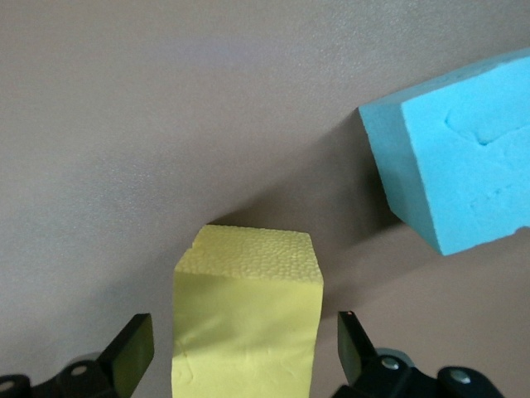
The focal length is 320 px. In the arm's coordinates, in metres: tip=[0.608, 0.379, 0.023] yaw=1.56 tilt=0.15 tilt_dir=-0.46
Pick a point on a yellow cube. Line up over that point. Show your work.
Yellow cube: at (247, 319)
Spot straight below the gripper: (245, 317)
Offset right in the image ≈ 0.005 m
Offset up in the image ≈ 0.022 m
Image right, in the arm's axes = (cos(yaw), sin(yaw)) = (cos(1.56), sin(1.56)) = (0.011, 1.000)
Image up, in the arm's axes = (-sin(yaw), cos(yaw)) = (-1.000, 0.011)
Move = offset right × image right + offset up × image up = 0.005 × (0.011, 1.000) + 0.022 × (-1.000, 0.011) = (-0.022, 0.005) m
Target = tip + move = (0.608, 0.379) + (-0.022, 0.005) = (0.586, 0.384) m
Distance to move = √((-0.022)² + 0.005²) = 0.023 m
Lined up before the move (within 0.02 m)? 0.023 ≥ 0.02, so no
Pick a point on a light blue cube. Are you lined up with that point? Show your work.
Light blue cube: at (455, 157)
Spot straight below the gripper: (245, 317)
Offset right in the image ≈ 0.077 m
Offset up in the image ≈ 0.085 m
Image right, in the arm's axes = (cos(yaw), sin(yaw)) = (cos(1.56), sin(1.56)) = (0.011, 1.000)
Image up, in the arm's axes = (-sin(yaw), cos(yaw)) = (-1.000, 0.011)
Move = offset right × image right + offset up × image up = 0.077 × (0.011, 1.000) + 0.085 × (-1.000, 0.011) = (-0.084, 0.078) m
Target = tip + move = (0.608, 0.379) + (-0.084, 0.078) = (0.524, 0.457) m
Distance to move = √((-0.084)² + 0.078²) = 0.115 m
Lined up (within 0.02 m)? 0.115 ≥ 0.02, so no
